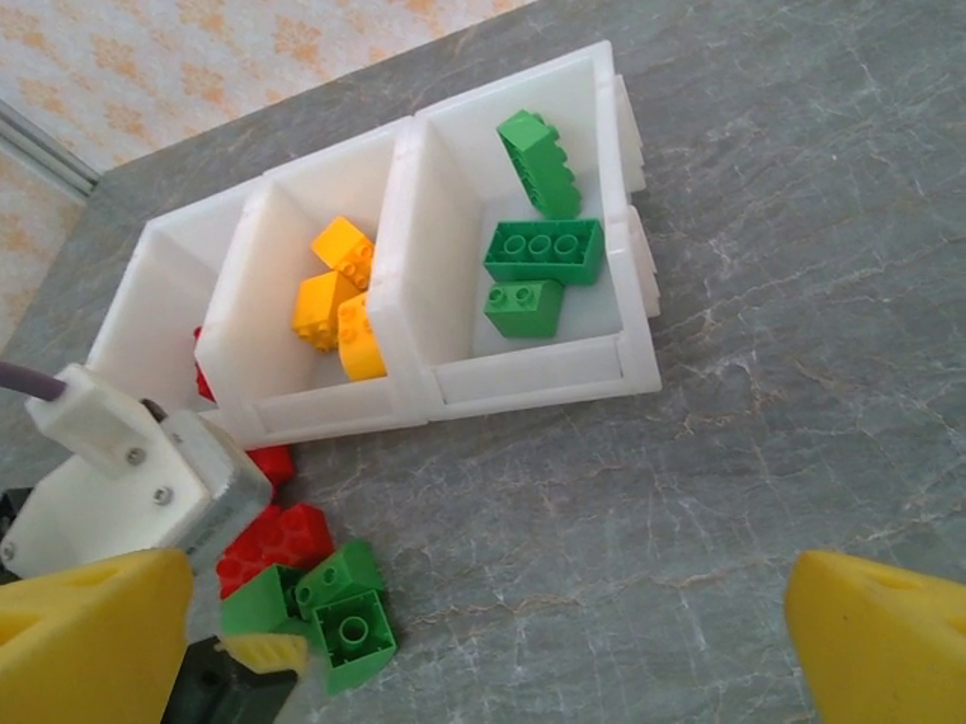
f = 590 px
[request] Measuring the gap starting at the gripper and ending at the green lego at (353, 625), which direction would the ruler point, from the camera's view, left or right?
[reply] Left.
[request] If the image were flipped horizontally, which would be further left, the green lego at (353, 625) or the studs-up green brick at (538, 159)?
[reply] The studs-up green brick.
